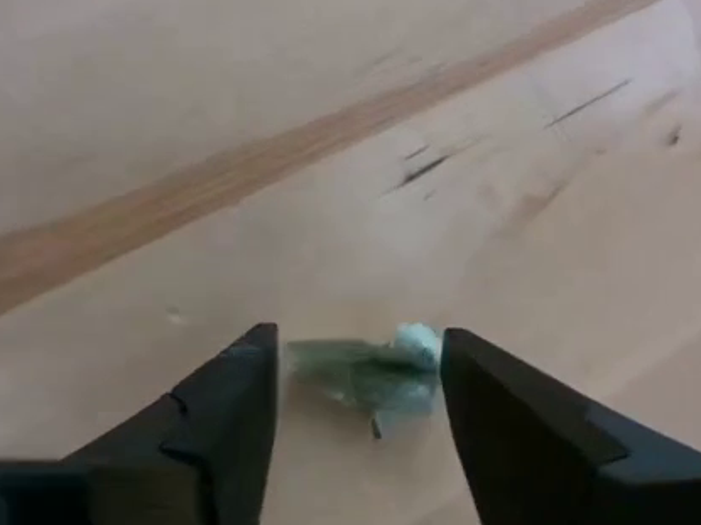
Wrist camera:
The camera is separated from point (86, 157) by 11 centimeters.
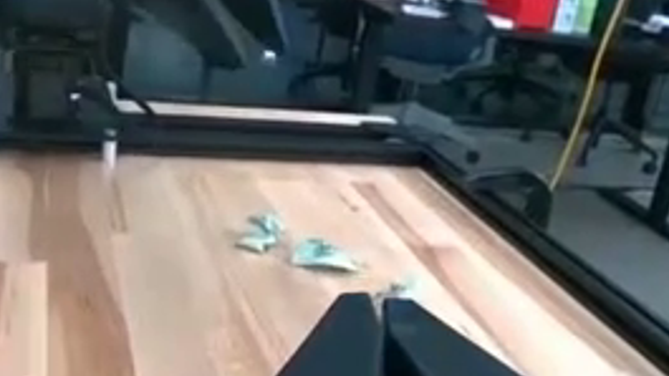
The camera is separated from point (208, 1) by 48 centimeters.
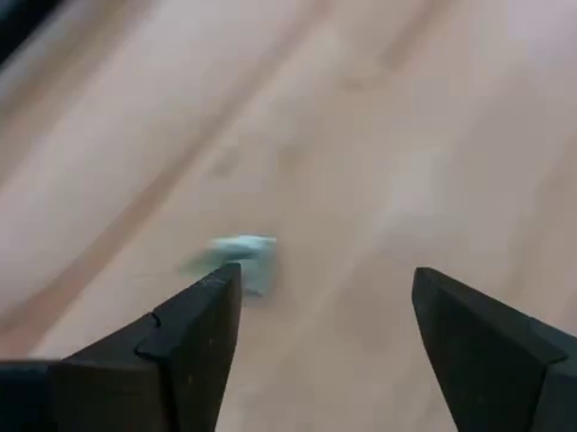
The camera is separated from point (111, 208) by 18 centimeters.
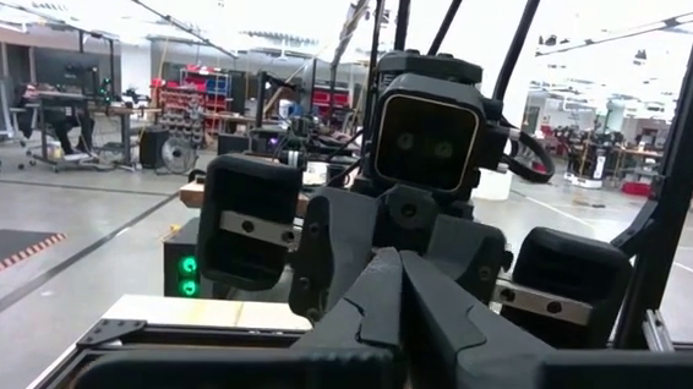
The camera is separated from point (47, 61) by 517 centimeters.
